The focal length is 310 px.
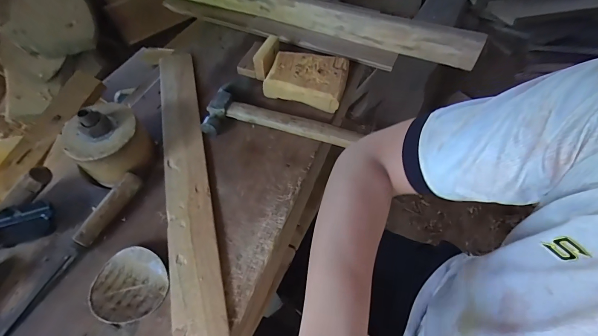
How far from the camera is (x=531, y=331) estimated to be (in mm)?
247

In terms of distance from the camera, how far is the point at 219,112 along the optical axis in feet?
1.69

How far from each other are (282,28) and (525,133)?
525mm

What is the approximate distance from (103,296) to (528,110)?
0.48 metres

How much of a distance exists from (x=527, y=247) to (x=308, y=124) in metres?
0.32

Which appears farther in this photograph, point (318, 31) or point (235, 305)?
point (318, 31)

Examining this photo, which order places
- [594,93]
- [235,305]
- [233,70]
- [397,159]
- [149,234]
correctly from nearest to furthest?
1. [594,93]
2. [397,159]
3. [235,305]
4. [149,234]
5. [233,70]

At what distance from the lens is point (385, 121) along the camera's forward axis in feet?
5.01

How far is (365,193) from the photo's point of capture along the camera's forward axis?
32.1 cm

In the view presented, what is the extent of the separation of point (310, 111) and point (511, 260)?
14.17 inches

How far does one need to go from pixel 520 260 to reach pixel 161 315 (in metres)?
0.38

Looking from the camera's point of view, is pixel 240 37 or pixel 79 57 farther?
pixel 79 57

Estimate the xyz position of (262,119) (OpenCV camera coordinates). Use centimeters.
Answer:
(-6.1, -8.0, 51.5)

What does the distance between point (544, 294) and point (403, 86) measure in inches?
52.90

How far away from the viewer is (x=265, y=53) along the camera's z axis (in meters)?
0.56

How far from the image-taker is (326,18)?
61.3 centimetres

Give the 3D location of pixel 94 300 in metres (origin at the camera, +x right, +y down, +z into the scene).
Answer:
(-0.247, 0.160, 0.378)

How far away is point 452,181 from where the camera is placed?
0.29 metres

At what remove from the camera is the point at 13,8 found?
1.43 meters

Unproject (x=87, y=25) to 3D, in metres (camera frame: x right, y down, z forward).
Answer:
(-1.028, -0.690, 1.520)

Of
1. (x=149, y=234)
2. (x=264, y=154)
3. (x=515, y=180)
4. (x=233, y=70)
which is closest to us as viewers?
(x=515, y=180)

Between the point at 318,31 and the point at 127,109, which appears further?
the point at 318,31

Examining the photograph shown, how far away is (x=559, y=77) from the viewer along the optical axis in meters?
0.24
